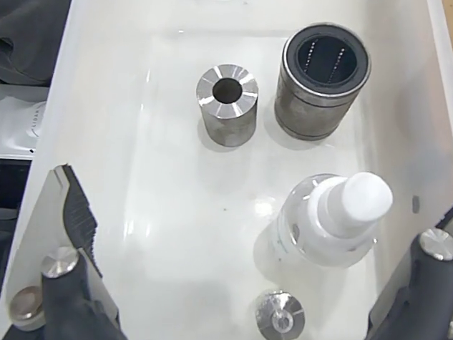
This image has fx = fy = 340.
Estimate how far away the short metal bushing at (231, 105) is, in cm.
20.5
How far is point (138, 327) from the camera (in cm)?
21.1
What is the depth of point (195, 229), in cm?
23.2
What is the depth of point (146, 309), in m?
0.21
